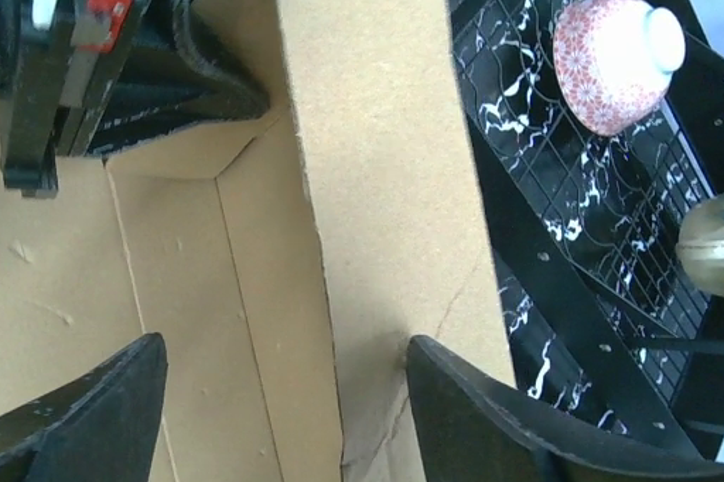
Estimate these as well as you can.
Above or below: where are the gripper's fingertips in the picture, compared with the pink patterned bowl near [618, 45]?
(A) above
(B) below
(B) below
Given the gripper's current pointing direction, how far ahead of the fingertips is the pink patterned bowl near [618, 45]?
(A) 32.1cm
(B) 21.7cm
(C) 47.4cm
(A) 32.1cm
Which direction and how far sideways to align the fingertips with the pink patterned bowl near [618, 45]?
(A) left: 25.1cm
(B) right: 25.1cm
(B) right: 25.1cm
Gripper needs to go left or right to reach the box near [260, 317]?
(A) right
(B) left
(B) left
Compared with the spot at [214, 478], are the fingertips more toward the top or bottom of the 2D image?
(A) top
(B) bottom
(A) top
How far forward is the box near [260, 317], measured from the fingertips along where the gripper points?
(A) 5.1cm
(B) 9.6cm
(B) 9.6cm
